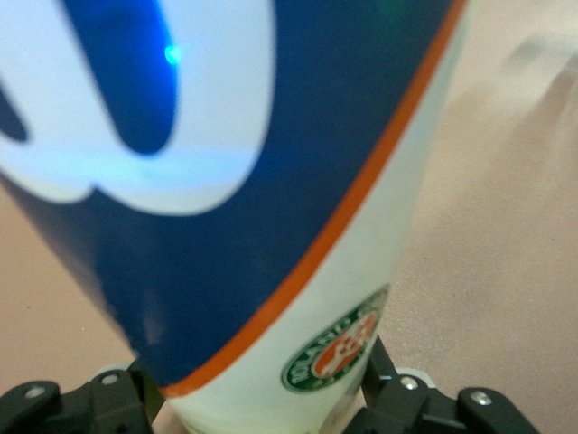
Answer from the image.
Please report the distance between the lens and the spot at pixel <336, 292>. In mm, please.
About 80 mm
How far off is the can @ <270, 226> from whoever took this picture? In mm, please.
About 75 mm
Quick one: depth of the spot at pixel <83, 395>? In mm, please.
About 85 mm
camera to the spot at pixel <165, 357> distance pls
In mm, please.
About 91 mm
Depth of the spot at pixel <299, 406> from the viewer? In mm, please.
About 93 mm
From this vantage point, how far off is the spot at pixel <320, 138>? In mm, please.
About 68 mm
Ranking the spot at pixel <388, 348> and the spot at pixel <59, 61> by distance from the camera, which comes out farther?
The spot at pixel <388, 348>
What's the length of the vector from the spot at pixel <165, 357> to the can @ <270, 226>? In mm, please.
About 48 mm
